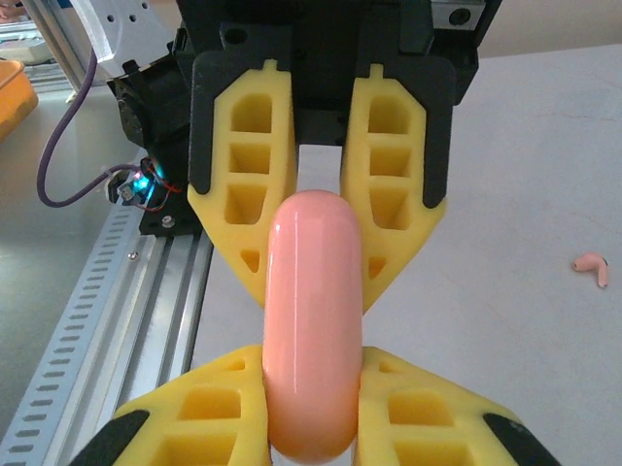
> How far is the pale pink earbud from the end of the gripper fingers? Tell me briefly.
32.8 cm from the fingertips.
